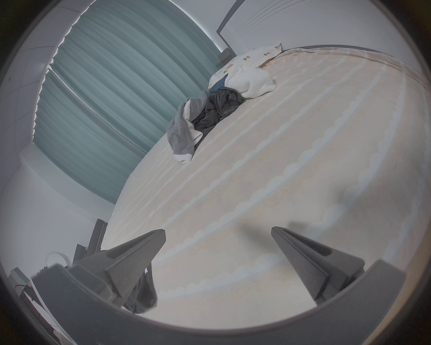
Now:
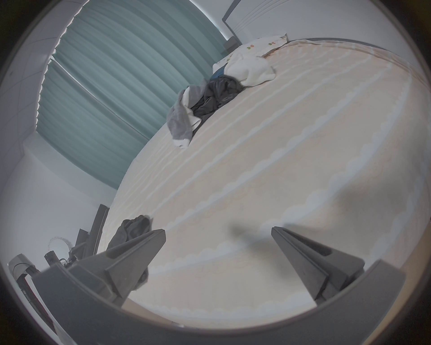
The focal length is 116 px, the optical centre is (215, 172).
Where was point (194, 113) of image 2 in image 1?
[195, 127]
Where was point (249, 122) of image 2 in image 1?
[256, 136]
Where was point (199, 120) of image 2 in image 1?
[201, 133]
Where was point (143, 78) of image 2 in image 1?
[140, 91]
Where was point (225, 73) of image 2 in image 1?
[225, 85]
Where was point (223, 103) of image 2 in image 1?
[224, 116]
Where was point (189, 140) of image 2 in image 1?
[191, 155]
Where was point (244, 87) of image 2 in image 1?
[244, 99]
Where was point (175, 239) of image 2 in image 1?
[186, 262]
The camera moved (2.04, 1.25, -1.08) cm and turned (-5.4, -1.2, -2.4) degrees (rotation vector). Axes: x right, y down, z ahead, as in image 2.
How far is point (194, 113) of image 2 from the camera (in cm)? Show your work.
Match in image 1: (195, 127)
Lens distortion: too large to triangulate
Depth by eye ≈ 37.7 cm
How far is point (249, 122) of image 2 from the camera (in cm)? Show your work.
Match in image 1: (256, 136)
Lens distortion: small
Without the rotation = (256, 136) rotated by (5.4, 1.2, 2.4) degrees = (262, 125)
Shift in x = 262 − 249 = 13 px
Pixels from centre = 262 − 215 = 47 px
Depth = (focal length × move right − pixels from centre × move ahead) / shift = (116 × 2.04 − 47 × (-1.08)) / 13 = (236.64 − (-50.76)) / 13 = 287.4 / 13 = 22.1 cm
